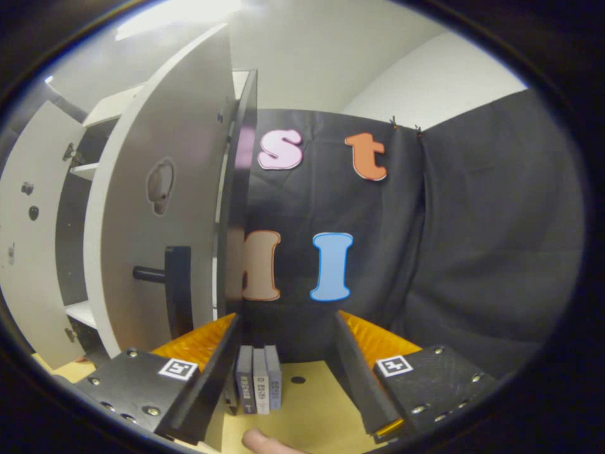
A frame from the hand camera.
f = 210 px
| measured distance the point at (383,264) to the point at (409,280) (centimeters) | 19.4 |
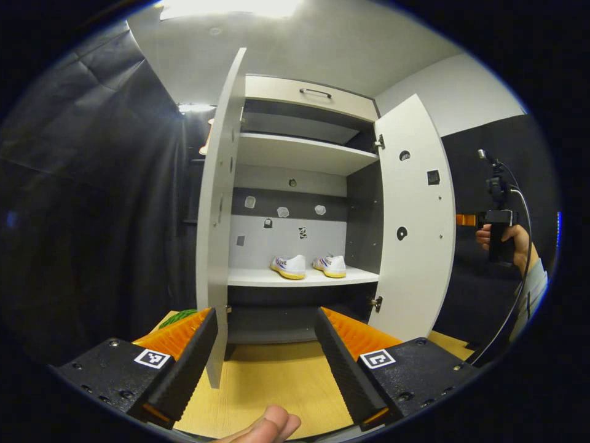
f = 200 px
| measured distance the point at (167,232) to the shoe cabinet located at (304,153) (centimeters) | 79.3 |
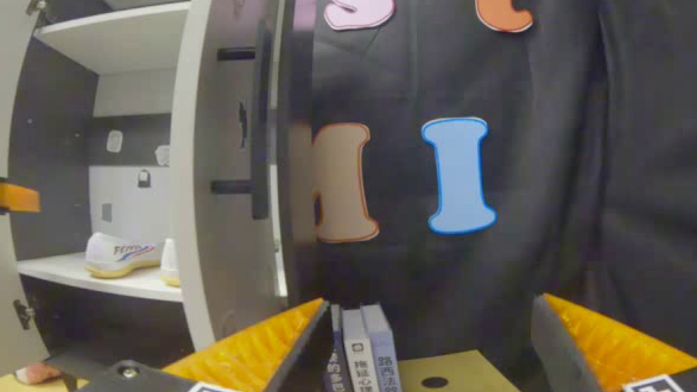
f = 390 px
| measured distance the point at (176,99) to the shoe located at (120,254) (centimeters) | 41.8 |
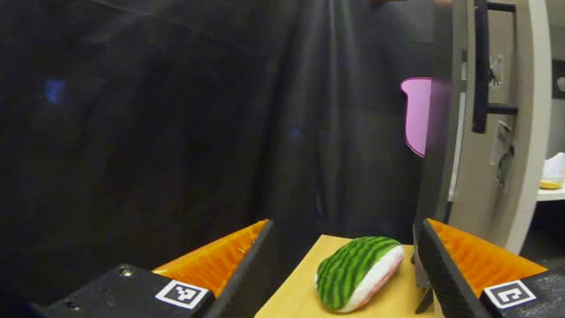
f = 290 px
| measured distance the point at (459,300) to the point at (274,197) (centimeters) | 85.6 |
